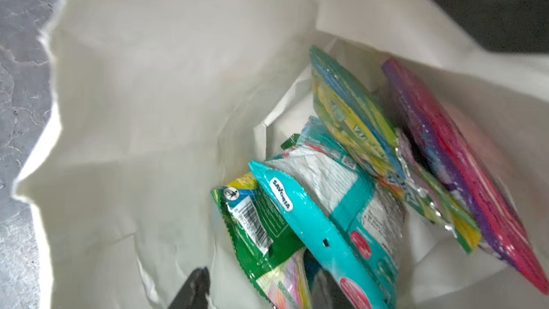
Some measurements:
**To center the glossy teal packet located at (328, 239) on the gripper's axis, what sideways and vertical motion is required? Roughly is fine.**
In the tool frame, pointing the fingers straight at the glossy teal packet located at (328, 239) calls for a shift of 4 cm to the right and 6 cm down.

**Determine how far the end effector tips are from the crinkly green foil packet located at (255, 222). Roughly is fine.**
The distance from the fingertips to the crinkly green foil packet located at (255, 222) is 10 cm.

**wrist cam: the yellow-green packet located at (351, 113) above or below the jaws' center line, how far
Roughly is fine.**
To bring the jaws onto the yellow-green packet located at (351, 113) vertically in the wrist view, the gripper should travel 2 cm up.

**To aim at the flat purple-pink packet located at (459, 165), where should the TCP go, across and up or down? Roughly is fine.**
Lining the jaws up with the flat purple-pink packet located at (459, 165) requires a translation of 10 cm to the right and 1 cm up.

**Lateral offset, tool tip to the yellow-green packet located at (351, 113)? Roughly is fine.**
The lateral shift required before the jaws line up with the yellow-green packet located at (351, 113) is 5 cm to the right.

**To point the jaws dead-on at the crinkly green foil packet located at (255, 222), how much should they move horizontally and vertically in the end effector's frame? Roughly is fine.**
The in-plane displacement from the gripper axis to the crinkly green foil packet located at (255, 222) amounts to 1 cm to the left and 6 cm down.

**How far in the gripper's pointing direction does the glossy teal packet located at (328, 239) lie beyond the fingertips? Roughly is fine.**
Depth-wise, along the approach, the glossy teal packet located at (328, 239) lies in front of the fingers by 7 cm.

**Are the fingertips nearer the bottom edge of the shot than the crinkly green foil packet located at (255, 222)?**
Yes.

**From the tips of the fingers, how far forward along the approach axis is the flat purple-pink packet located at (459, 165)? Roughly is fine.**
Along the gripper's pointing direction, the flat purple-pink packet located at (459, 165) lies ahead of the fingertips by 5 cm.

